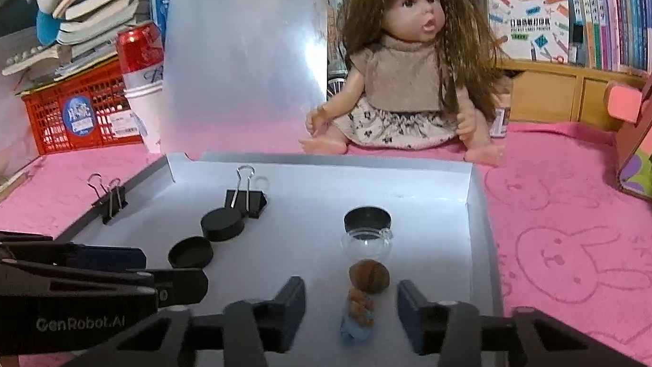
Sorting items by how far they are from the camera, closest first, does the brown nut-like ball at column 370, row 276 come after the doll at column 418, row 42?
No
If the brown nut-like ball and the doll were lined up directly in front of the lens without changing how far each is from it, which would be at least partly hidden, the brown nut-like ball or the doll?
The doll
